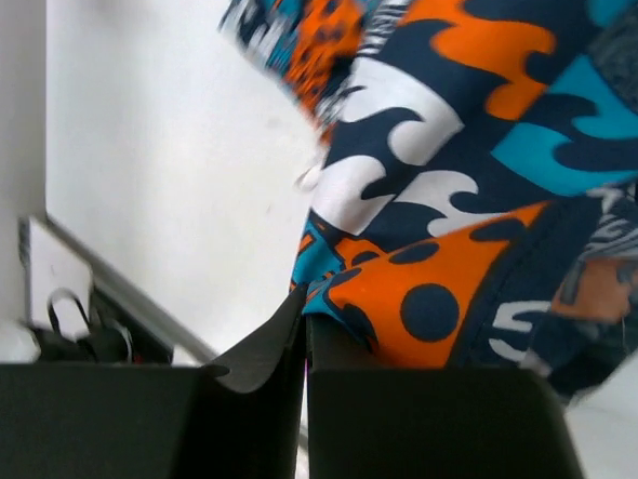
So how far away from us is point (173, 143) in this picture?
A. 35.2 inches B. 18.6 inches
B
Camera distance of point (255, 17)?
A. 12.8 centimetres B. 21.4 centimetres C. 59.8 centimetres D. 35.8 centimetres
D
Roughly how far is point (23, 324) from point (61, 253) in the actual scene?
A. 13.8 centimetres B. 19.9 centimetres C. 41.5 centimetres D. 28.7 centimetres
B
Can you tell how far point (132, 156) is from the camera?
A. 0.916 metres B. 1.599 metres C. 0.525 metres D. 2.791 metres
C
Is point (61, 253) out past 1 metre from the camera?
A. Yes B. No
B
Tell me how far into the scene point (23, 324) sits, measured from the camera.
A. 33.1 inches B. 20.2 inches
B
